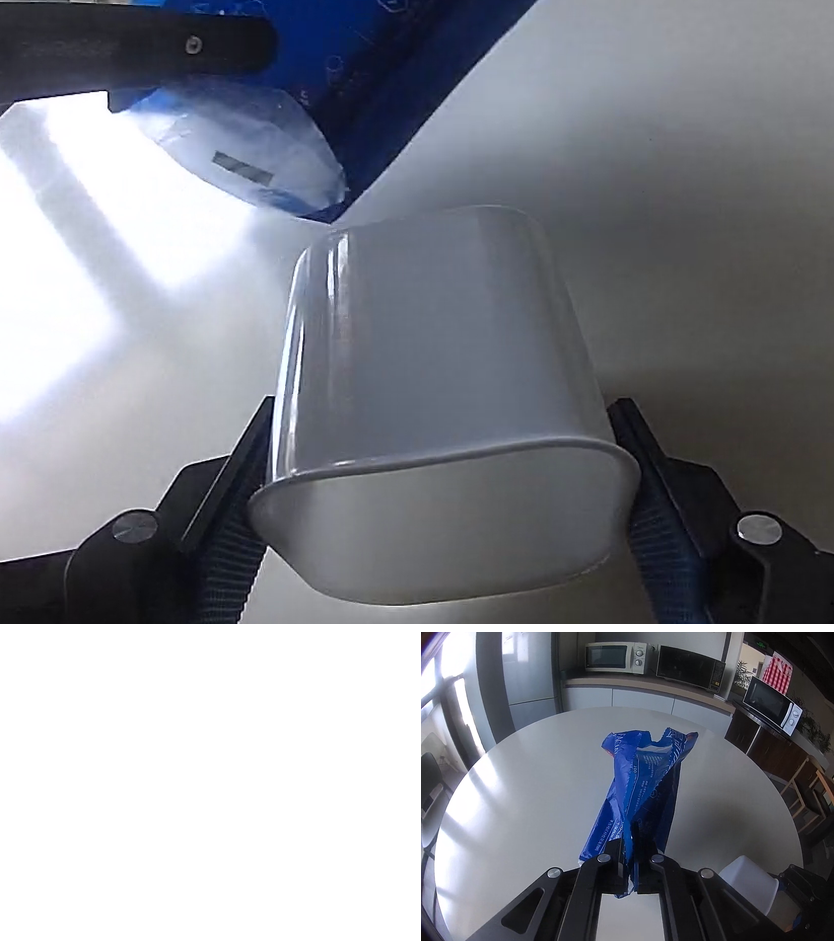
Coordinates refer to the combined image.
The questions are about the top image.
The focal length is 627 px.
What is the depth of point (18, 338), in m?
0.213
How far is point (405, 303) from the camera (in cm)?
9.9
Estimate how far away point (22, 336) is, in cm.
21.3
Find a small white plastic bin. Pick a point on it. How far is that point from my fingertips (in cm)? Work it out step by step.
Where the fingertips would meet: at (454, 428), depth ≈ 12.9 cm
Small white plastic bin: at (443, 397), depth ≈ 8.3 cm
Ahead = object depth - fingertip depth = 8.3 - 12.9 = -4.6 cm
Right of the fingertips ≈ -0.2 cm
Down from the fingertips ≈ -1.7 cm
Straight-line distance = sqrt(ahead^2 + right^2 + down^2) = sqrt((-4.6)^2 + (-0.2)^2 + (-1.7)^2) = 4.9 cm
